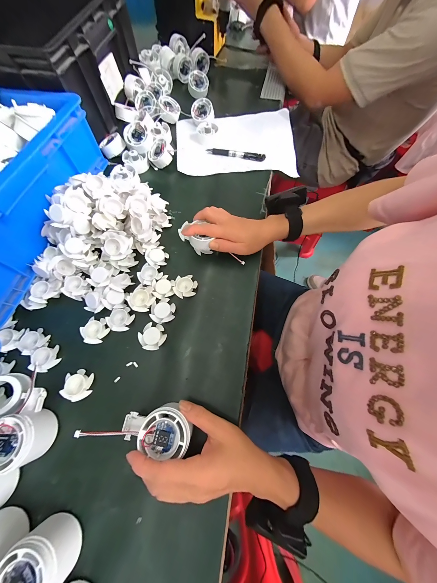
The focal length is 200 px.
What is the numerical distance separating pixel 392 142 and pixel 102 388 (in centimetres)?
98.6

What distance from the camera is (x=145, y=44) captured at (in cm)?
113.7

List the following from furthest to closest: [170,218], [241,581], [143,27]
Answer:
1. [143,27]
2. [241,581]
3. [170,218]

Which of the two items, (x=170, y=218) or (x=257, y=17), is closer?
(x=170, y=218)

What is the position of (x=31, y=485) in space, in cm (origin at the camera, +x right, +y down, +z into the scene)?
(-23.5, 24.5, 24.9)

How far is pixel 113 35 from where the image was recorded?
422mm

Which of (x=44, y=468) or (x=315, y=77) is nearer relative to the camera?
(x=44, y=468)

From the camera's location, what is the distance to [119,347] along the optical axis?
12.30 inches

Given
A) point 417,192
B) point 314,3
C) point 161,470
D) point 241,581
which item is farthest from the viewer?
point 314,3

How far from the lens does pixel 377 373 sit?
0.175 m

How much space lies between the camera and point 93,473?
25.7cm

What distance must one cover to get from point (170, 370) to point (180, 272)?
16.5 centimetres

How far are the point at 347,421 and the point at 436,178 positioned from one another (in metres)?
0.271

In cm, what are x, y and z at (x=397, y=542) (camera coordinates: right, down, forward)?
(19.1, 26.8, 21.1)

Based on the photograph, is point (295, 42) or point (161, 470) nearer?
point (161, 470)

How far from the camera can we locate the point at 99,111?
0.432 metres

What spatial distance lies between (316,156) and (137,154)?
0.617 metres

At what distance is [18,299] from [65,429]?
0.210 m

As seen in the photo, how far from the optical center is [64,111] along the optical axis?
33.7cm

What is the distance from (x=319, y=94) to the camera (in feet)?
1.727

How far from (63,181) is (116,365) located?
354 millimetres

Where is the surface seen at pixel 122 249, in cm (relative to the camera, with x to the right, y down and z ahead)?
(-16.0, -7.0, 32.9)

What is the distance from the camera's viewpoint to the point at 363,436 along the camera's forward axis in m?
0.175
